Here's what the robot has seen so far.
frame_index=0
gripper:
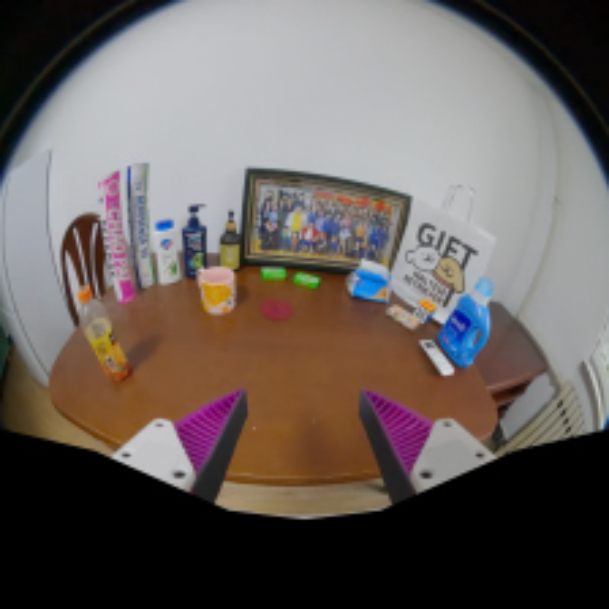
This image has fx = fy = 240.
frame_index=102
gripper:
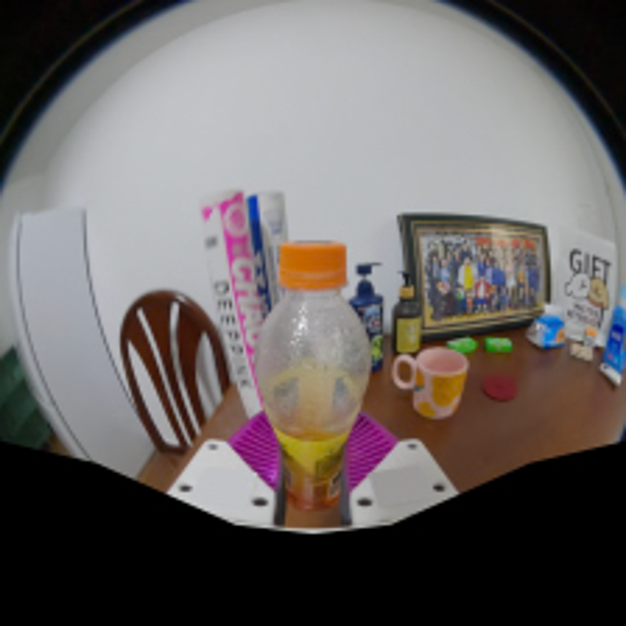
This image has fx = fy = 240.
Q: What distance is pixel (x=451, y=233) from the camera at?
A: 59.3 centimeters
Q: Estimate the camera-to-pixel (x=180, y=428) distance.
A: 70.4 centimeters
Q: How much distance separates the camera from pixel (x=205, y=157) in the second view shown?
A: 60.6 centimeters
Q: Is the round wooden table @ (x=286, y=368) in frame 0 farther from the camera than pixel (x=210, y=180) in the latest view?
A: no
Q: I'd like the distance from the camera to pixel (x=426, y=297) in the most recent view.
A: 62.5 centimeters
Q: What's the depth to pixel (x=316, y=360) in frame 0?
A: 52.3 centimeters
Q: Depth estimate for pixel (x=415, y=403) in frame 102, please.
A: 39.5 centimeters
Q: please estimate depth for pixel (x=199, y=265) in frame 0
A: 70.4 centimeters
